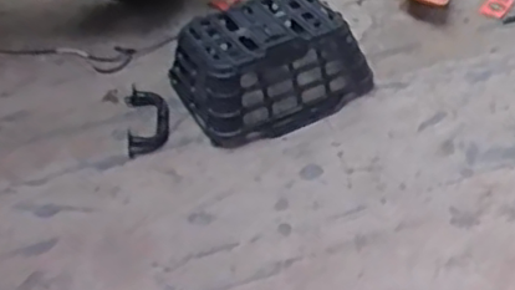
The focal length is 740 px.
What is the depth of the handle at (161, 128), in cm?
125.5
